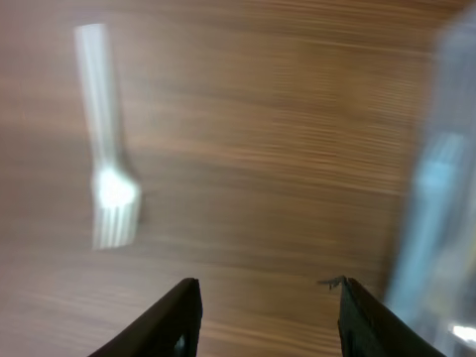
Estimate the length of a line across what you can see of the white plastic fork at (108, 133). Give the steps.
True size ≈ 17.3 cm
Edges: (99, 24), (119, 246)
Size in the image = √((119 − 99)² + (246 − 24)²) = 223 px
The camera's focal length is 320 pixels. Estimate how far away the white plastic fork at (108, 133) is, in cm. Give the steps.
Distance = focal length × true size ÷ size in the image = 320 × 17.3 ÷ 223 = 24.8 cm
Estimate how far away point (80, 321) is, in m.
0.272
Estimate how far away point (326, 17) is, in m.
0.238
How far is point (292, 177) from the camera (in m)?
0.253
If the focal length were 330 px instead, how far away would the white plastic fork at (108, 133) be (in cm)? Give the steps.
Distance = focal length × true size ÷ size in the image = 330 × 17.3 ÷ 223 = 25.6 cm
